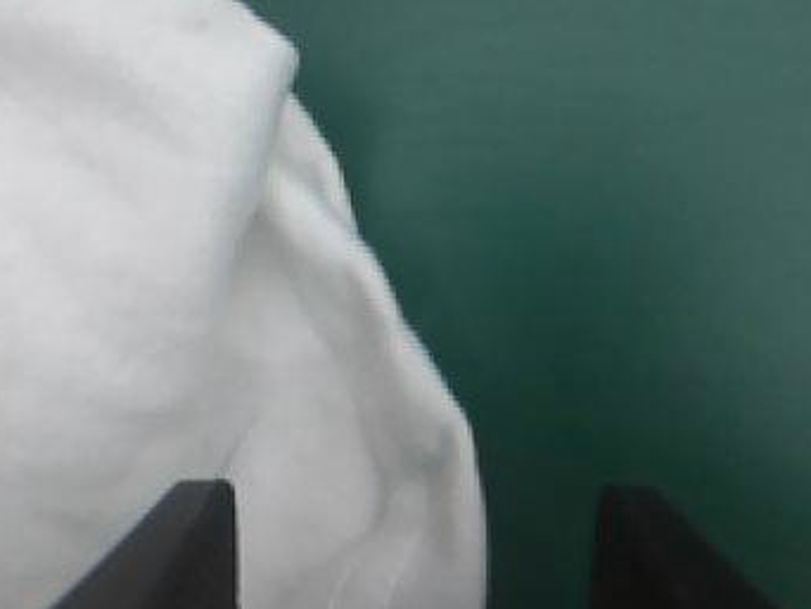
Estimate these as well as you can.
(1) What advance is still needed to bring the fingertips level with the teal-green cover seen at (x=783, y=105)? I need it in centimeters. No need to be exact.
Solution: 4 cm more.
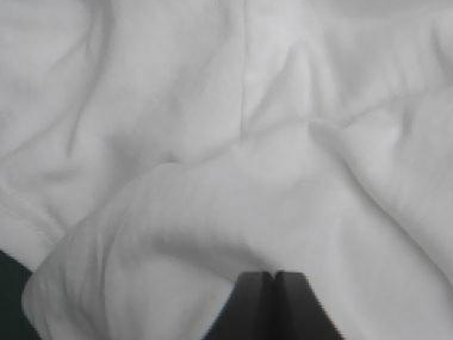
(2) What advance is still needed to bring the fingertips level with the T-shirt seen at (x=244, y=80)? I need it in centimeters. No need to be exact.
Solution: 9 cm more.
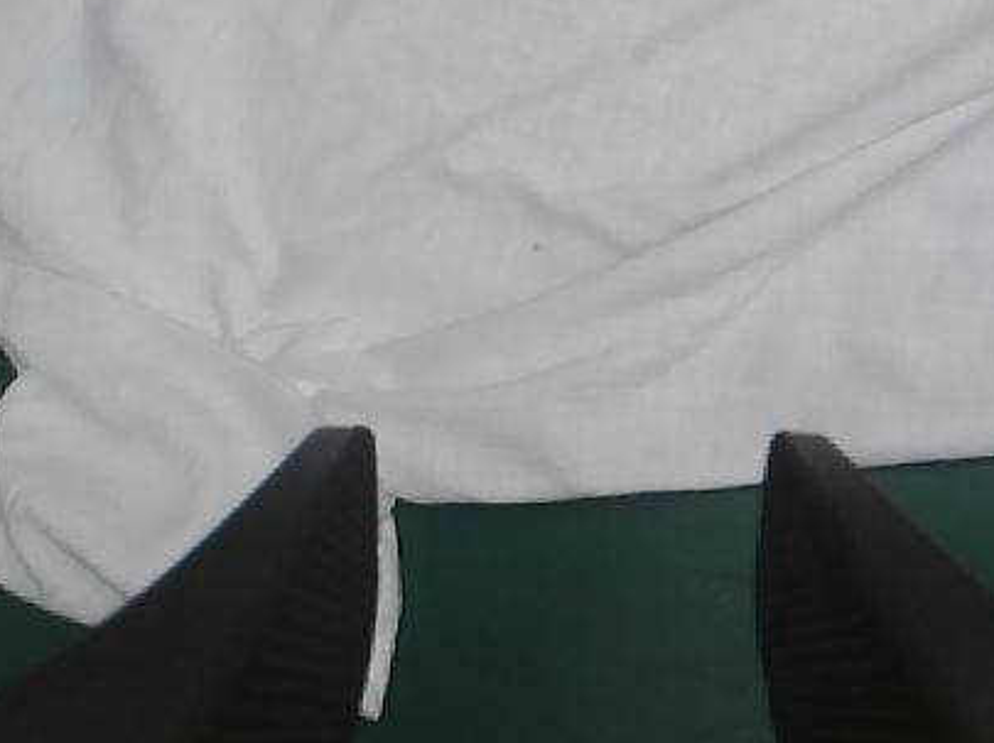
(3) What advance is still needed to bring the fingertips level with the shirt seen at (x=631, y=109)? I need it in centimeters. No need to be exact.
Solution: 23 cm more.
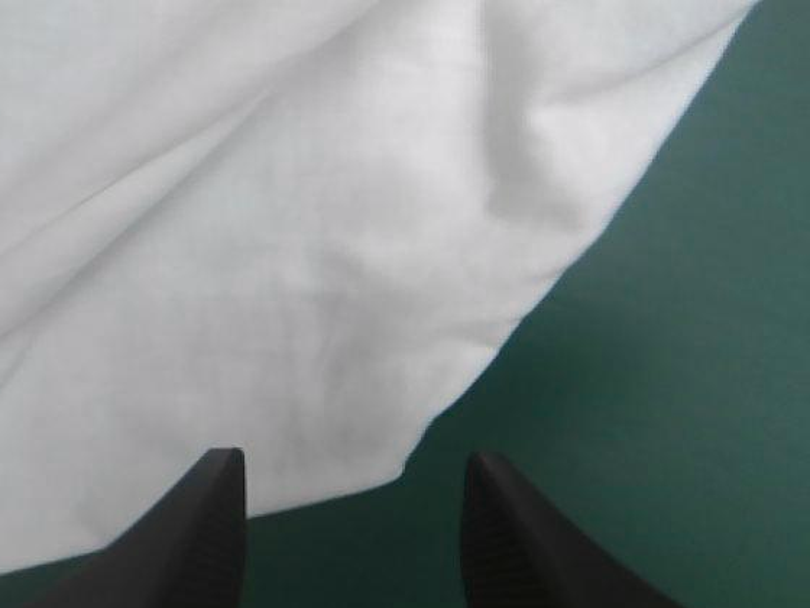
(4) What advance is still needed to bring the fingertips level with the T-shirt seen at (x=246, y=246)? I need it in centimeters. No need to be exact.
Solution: 6 cm more.
